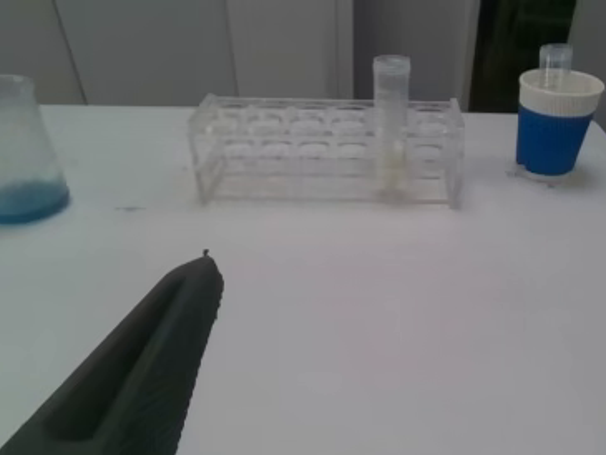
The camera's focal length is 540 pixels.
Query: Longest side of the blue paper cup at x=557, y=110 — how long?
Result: 9.1 centimeters
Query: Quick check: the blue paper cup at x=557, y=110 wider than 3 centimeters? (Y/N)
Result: Y
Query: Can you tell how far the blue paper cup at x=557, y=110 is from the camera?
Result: 48.9 centimeters
